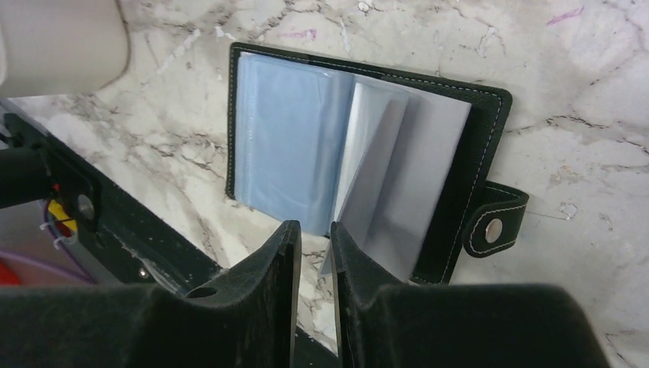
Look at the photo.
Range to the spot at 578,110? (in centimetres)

12.8 centimetres

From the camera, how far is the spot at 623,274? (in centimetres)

13.6 centimetres

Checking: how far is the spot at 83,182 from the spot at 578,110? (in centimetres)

42.2 centimetres

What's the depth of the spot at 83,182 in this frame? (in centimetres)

35.0 centimetres

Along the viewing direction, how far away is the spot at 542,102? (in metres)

0.134 metres

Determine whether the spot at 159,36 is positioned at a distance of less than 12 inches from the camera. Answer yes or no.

yes

